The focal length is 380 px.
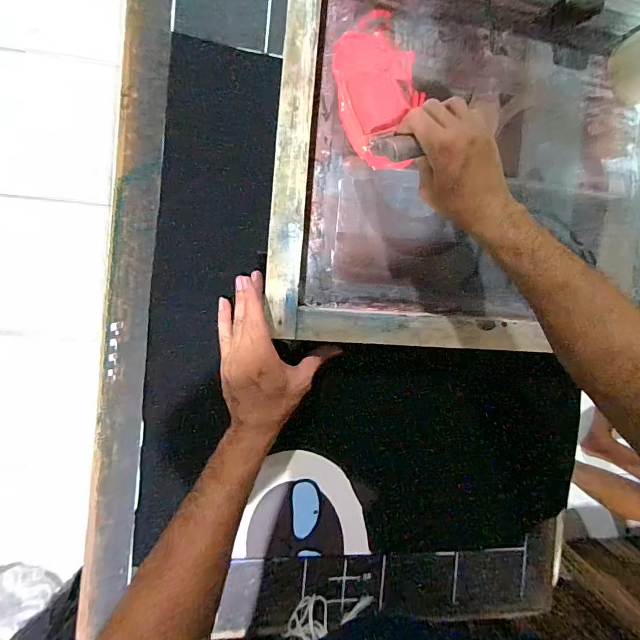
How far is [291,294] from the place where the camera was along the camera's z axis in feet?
1.379

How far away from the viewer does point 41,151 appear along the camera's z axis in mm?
1288

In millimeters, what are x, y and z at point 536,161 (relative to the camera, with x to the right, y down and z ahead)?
(291, -215, 457)

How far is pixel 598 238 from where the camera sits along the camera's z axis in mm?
485

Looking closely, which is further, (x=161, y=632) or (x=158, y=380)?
(x=158, y=380)

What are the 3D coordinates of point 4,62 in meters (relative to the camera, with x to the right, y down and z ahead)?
(-0.889, -0.744, 1.111)

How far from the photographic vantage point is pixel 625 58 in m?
0.429

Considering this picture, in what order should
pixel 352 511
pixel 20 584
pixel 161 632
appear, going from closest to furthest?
pixel 161 632
pixel 352 511
pixel 20 584

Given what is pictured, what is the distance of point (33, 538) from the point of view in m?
1.519

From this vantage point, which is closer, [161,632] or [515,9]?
[161,632]

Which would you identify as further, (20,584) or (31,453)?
(31,453)

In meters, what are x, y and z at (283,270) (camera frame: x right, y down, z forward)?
(-0.037, -0.058, 0.415)

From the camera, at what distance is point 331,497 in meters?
0.497

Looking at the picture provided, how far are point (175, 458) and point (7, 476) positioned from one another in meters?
1.357

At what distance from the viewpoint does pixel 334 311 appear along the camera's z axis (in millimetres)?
433

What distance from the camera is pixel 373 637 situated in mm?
521

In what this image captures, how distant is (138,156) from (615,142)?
23.97 inches

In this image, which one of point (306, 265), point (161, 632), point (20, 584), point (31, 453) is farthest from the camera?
point (31, 453)

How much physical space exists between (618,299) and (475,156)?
6.90 inches

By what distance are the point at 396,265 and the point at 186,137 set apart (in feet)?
0.938

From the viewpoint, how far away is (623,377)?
278 mm

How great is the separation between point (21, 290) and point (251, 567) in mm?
1329

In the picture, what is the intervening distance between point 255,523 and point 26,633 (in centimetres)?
123.2
